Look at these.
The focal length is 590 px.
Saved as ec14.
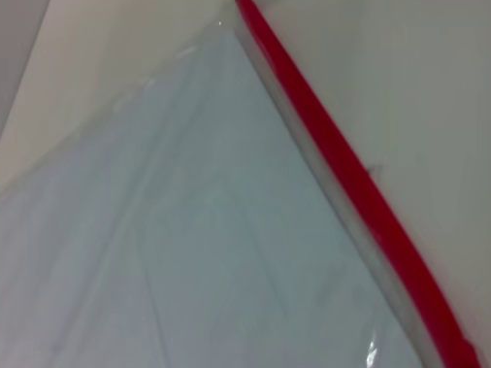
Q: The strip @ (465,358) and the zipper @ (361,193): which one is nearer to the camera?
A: The strip.
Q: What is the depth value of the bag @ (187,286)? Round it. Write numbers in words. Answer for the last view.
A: Twenty-eight centimetres.
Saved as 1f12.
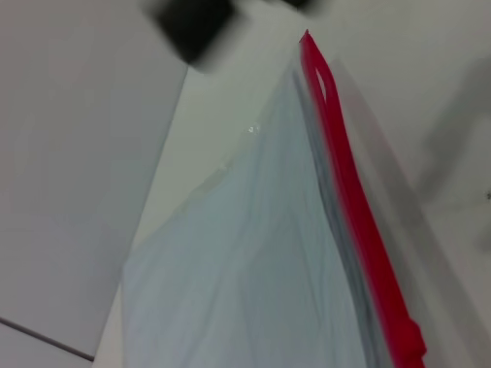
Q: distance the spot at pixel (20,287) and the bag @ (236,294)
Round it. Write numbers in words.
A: Fifteen centimetres.
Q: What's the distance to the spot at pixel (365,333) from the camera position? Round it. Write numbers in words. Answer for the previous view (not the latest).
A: Twenty-two centimetres.
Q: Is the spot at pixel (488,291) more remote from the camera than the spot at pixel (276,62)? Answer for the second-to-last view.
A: No.
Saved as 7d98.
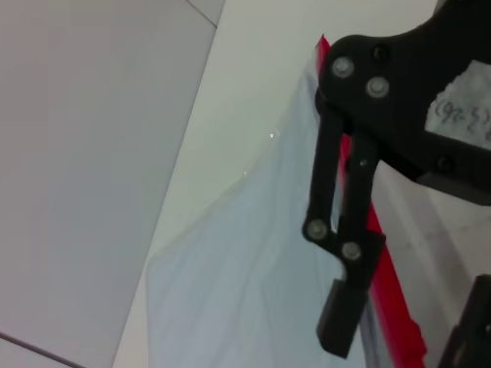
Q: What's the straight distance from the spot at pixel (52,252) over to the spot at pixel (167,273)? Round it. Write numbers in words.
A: Nine centimetres.
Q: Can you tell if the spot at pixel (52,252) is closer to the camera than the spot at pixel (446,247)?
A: No.
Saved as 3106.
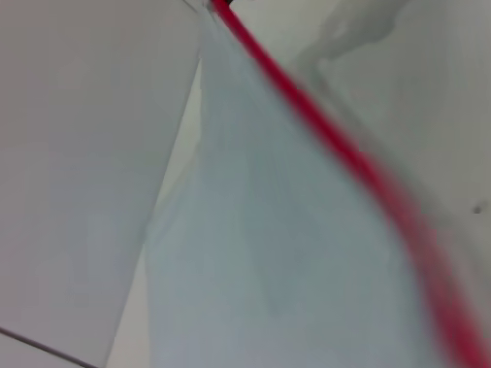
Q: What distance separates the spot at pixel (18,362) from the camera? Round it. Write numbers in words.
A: Thirty-nine centimetres.
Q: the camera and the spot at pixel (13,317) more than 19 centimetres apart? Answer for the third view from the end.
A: Yes.
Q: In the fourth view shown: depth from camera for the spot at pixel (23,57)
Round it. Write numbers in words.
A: Forty-five centimetres.
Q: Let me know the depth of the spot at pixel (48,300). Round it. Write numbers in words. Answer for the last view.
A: Forty-two centimetres.
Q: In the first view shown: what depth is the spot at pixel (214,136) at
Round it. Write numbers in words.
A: Thirty-two centimetres.
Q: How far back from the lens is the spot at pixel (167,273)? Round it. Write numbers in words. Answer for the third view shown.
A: Forty-six centimetres.
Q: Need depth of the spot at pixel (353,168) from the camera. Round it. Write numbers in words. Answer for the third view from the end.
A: Thirty-three centimetres.
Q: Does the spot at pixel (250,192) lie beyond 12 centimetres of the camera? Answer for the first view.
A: Yes.
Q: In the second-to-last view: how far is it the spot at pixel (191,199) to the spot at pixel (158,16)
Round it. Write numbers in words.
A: Twenty centimetres.
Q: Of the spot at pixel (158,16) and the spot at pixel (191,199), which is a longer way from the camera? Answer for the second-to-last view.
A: The spot at pixel (158,16).
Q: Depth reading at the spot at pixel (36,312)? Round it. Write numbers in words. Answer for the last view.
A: Forty-one centimetres.
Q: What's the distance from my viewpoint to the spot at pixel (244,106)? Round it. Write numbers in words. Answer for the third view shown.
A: Fifty-two centimetres.
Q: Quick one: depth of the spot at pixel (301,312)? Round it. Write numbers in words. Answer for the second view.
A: Thirty centimetres.
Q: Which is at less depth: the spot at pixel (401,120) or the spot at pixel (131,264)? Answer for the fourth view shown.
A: The spot at pixel (401,120).
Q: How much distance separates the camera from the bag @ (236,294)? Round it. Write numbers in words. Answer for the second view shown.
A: Thirty-five centimetres.
